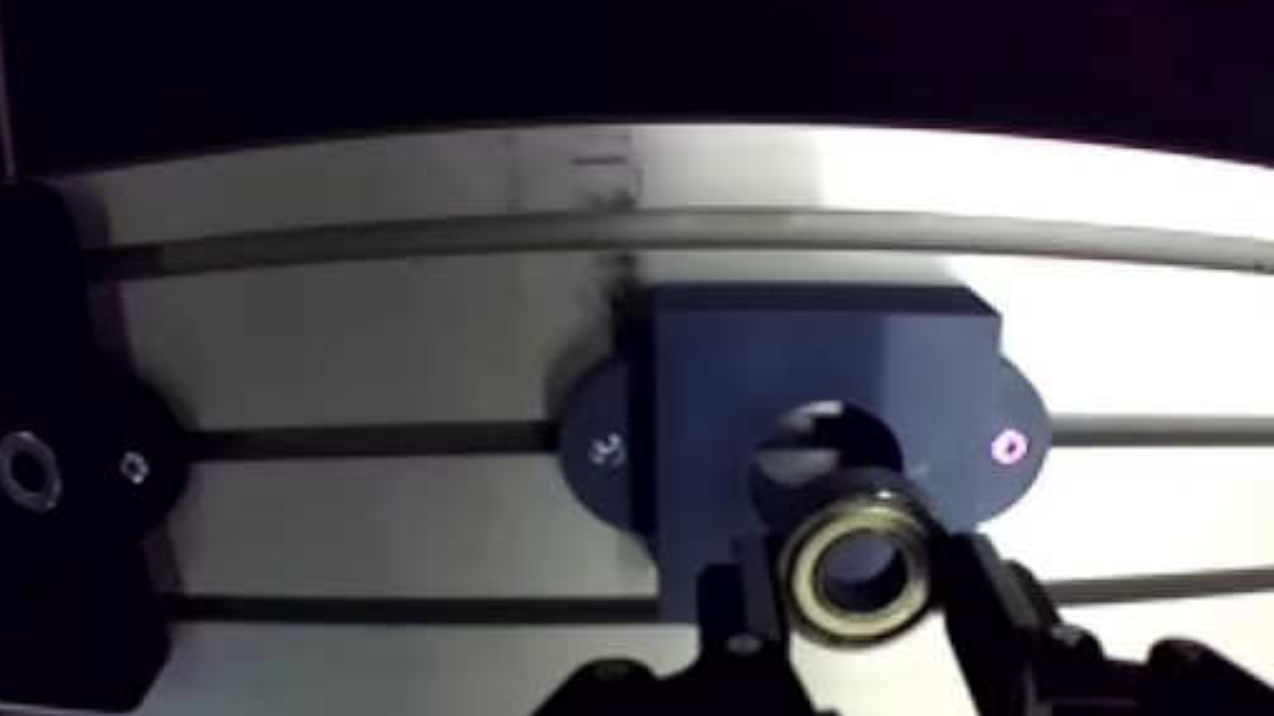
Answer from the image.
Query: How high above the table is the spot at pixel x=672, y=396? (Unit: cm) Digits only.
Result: 2.7
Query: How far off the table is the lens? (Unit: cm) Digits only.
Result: 21.7
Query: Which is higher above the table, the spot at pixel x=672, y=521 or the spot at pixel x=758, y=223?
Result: spot at pixel x=672, y=521
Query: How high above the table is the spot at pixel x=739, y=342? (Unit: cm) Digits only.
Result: 2.6
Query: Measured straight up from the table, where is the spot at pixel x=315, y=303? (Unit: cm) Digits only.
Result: 0.0
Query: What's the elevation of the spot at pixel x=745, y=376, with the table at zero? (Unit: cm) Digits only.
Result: 2.6
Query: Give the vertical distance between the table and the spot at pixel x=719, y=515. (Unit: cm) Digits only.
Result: 2.7
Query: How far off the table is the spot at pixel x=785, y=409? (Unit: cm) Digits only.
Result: 2.6
